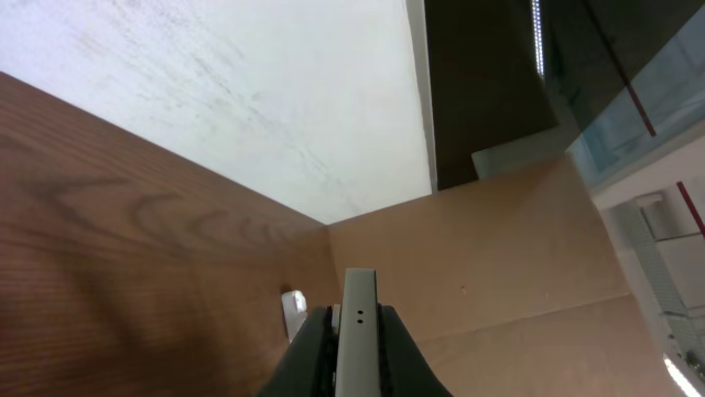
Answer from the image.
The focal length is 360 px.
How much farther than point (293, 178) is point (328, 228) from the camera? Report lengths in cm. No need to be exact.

~50 centimeters.

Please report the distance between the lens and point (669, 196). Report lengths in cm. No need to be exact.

~265 centimeters.

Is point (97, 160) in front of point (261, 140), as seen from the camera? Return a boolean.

True

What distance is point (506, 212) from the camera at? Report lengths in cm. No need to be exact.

~103 centimeters.

